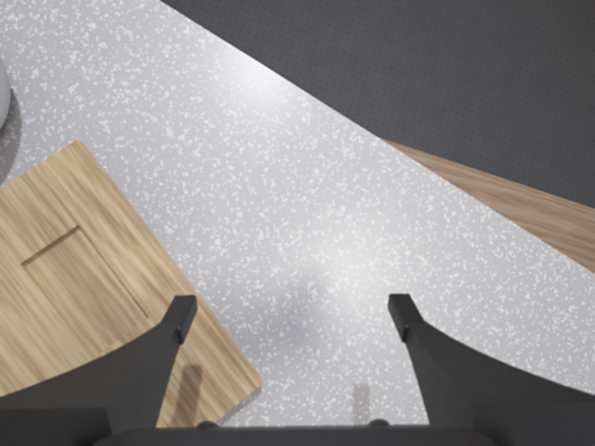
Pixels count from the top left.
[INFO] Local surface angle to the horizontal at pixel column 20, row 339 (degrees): 0
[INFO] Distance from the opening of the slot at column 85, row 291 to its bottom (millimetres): 3
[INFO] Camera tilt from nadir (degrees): 9
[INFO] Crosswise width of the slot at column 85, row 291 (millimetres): 33
